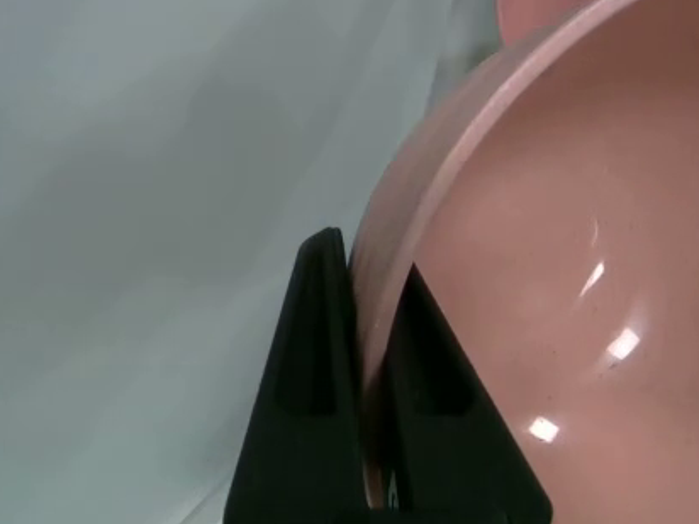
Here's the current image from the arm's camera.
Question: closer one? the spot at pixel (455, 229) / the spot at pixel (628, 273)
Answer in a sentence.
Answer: In the depth comparison of the spot at pixel (455, 229) and the spot at pixel (628, 273), the closer one is the spot at pixel (455, 229).

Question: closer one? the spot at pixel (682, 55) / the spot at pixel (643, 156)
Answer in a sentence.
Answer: In the depth comparison of the spot at pixel (682, 55) and the spot at pixel (643, 156), the closer one is the spot at pixel (682, 55).

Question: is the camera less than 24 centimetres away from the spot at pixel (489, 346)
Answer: Yes.

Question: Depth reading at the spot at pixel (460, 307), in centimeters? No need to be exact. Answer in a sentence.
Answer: The distance between the camera and the spot at pixel (460, 307) comes out to 15 centimetres.

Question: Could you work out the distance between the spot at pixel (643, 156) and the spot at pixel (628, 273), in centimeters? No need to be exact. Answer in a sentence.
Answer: The distance from the spot at pixel (643, 156) to the spot at pixel (628, 273) is 3 centimetres.

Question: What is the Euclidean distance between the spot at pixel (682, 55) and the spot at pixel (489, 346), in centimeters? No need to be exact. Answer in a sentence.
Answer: Taking depth into account, the spot at pixel (682, 55) and the spot at pixel (489, 346) are 8 centimetres apart.

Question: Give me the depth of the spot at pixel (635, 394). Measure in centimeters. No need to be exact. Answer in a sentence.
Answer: The spot at pixel (635, 394) has a depth from the camera of 17 centimetres.

